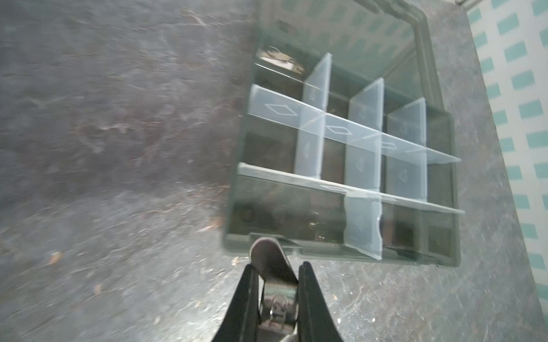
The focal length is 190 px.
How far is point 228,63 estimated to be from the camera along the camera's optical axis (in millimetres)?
222

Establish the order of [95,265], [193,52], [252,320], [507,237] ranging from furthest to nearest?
[507,237]
[193,52]
[95,265]
[252,320]

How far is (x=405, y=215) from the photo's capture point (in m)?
0.287

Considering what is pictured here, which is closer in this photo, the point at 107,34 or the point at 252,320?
the point at 252,320

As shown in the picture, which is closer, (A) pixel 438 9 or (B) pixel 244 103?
(B) pixel 244 103

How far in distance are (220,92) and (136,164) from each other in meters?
0.107

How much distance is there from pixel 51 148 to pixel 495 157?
68.7 centimetres

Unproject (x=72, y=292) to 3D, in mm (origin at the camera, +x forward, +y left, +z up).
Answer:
(159, 159, -90)

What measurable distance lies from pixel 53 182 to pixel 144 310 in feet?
0.409

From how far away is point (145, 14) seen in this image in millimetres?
198

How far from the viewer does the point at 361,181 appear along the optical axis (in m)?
0.223

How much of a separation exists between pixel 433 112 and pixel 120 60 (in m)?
0.388

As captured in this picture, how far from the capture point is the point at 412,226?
288 mm

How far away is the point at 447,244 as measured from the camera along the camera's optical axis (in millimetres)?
257

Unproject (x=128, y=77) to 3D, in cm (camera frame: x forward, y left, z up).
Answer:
(18.7, 14.0, 8.4)

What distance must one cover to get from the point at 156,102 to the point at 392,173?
30.0cm

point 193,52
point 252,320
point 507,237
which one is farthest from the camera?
point 507,237

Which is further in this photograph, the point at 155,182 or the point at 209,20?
the point at 209,20

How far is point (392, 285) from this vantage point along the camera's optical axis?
26.6 centimetres

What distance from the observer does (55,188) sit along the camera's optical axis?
0.162 m

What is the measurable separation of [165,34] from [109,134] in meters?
0.112

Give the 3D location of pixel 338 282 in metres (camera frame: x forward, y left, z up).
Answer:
(0.238, -0.079, -0.126)

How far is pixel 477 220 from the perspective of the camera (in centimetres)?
34.9
